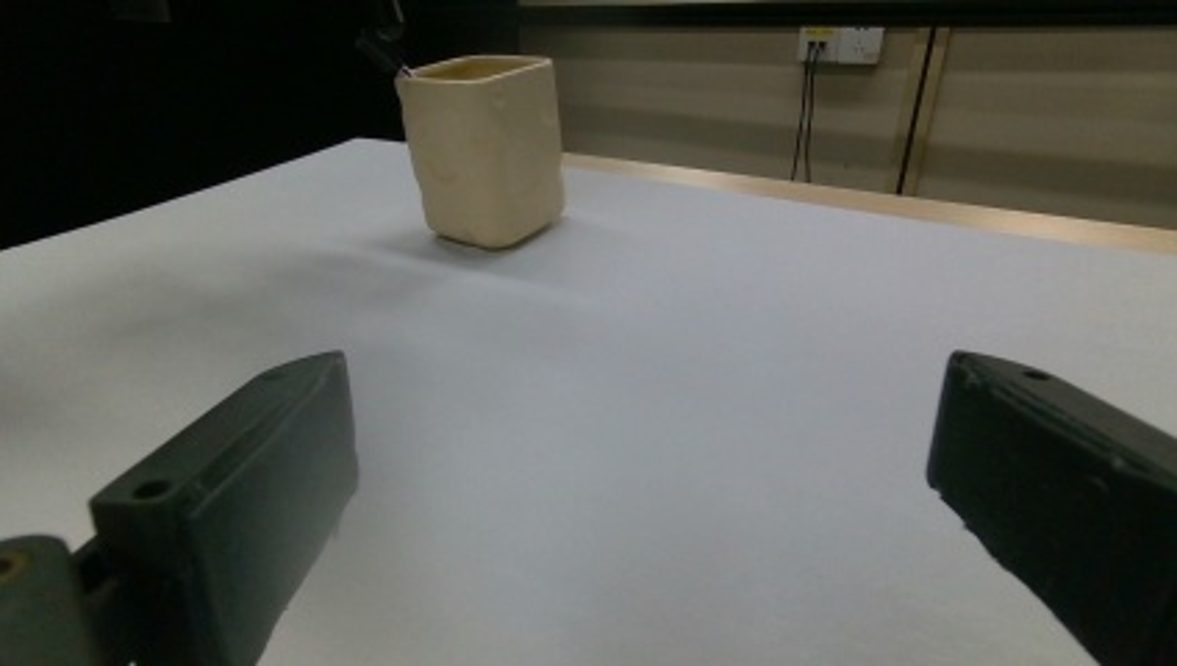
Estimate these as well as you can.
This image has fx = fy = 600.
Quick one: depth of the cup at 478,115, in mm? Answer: 348 mm.
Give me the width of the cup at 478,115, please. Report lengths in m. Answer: 0.098 m.
